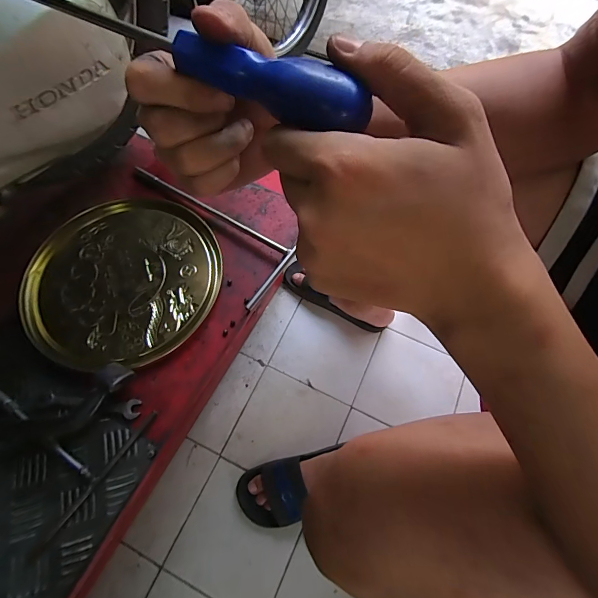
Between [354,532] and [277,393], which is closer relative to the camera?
[354,532]

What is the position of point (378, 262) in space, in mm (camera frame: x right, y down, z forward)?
(33, -15, 147)

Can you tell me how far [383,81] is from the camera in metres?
0.137

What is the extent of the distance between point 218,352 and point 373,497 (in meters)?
0.292

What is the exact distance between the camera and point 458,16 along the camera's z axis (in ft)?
4.679

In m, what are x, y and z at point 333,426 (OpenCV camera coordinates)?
(0.069, 0.261, 0.729)

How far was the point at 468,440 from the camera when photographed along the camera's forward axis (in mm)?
227

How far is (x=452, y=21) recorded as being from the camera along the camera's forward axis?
140.7 cm

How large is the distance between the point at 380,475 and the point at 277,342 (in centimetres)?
60.1

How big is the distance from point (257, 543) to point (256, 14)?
1351 mm

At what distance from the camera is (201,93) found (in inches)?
6.77

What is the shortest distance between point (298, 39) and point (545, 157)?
113.3 centimetres

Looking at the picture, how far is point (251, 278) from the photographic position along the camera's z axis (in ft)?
1.635

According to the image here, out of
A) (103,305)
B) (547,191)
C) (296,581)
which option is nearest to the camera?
(547,191)

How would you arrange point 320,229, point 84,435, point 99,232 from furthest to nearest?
point 99,232 → point 84,435 → point 320,229

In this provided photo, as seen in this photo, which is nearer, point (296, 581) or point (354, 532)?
point (354, 532)

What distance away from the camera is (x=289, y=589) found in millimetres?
625

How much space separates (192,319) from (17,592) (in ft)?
1.055

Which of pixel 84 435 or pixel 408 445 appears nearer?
pixel 408 445

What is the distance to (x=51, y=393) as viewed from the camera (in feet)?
1.404

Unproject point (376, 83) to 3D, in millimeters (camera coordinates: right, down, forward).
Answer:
(30, -84, 138)

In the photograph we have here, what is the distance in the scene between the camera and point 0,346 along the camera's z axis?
1.518 feet

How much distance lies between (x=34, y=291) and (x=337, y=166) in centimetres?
52.4
